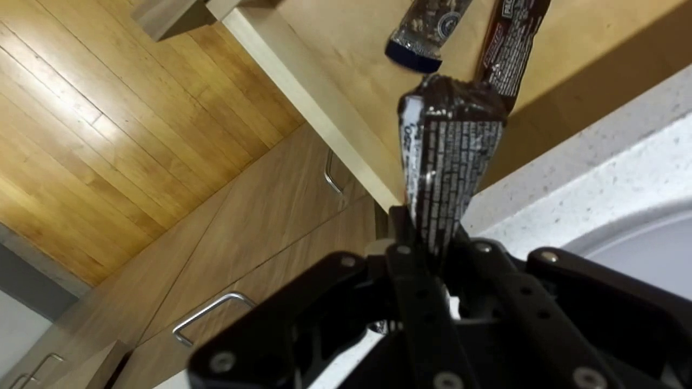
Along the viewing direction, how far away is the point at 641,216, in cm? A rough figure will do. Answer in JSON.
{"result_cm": 22}
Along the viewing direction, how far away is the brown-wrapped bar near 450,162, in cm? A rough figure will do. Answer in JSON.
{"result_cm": 12}
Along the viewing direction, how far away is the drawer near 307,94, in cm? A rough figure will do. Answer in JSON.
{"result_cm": 26}
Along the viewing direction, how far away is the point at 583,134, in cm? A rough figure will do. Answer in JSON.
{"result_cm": 23}
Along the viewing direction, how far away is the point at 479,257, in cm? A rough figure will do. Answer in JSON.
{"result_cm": 12}
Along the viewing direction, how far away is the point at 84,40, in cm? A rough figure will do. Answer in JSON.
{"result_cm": 108}
